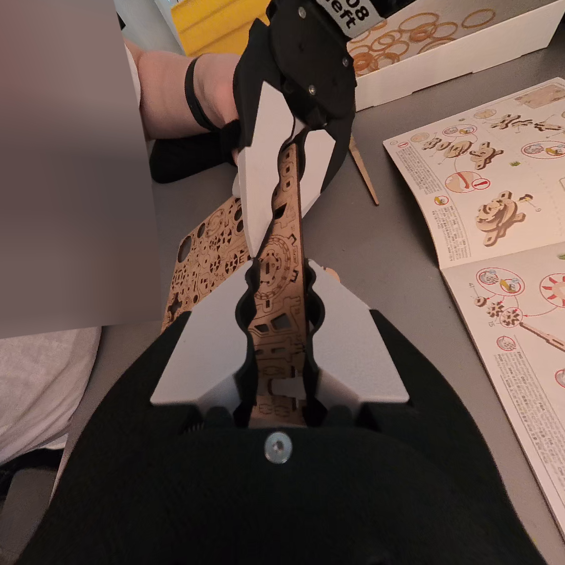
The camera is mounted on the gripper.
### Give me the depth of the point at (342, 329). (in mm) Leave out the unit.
85

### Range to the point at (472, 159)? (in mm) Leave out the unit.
184

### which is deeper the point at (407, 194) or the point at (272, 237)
point at (407, 194)

